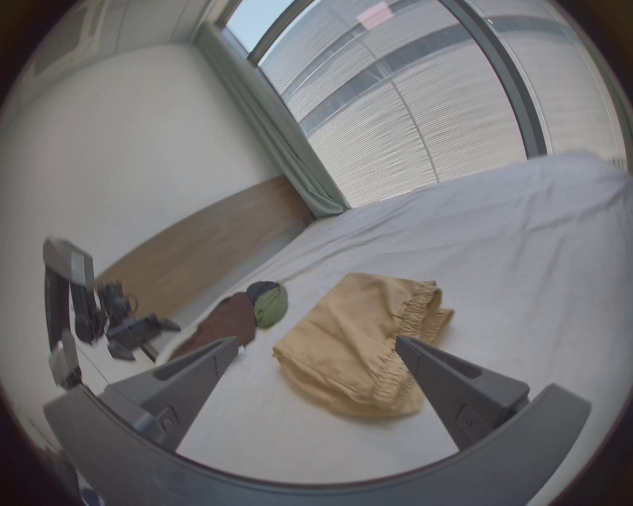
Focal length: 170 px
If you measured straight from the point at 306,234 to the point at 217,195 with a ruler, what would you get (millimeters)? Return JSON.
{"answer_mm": 642}

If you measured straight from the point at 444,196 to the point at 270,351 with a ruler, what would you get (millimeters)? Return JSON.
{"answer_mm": 795}

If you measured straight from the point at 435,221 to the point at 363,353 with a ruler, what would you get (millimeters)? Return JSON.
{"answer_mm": 464}

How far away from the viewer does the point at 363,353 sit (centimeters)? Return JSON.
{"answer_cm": 18.1}

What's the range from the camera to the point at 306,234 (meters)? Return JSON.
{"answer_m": 1.143}

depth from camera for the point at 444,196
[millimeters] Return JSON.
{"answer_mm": 569}

